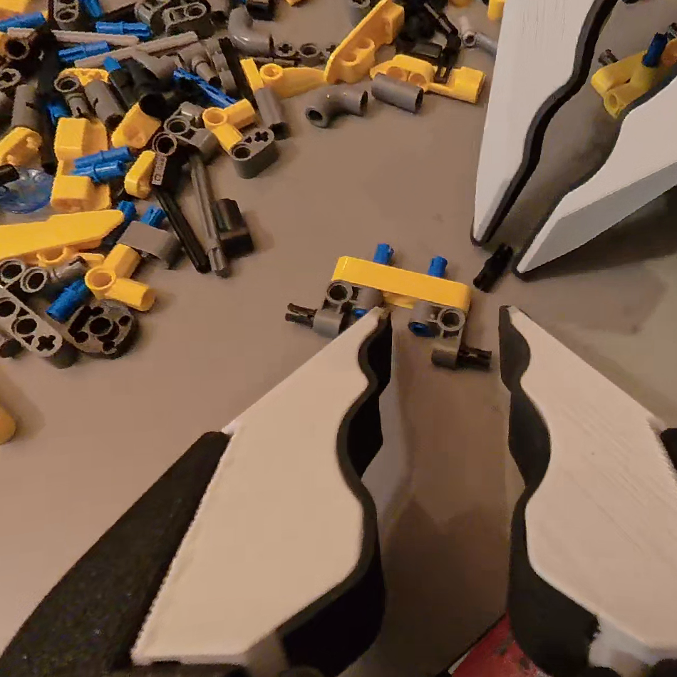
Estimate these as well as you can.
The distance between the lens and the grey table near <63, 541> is 5.8 inches.
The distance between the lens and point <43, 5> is 9.1 inches.
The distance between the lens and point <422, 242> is 6.9 inches.
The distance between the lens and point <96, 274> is 6.8 inches.
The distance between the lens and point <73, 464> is 6.1 inches.
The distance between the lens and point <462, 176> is 7.3 inches.
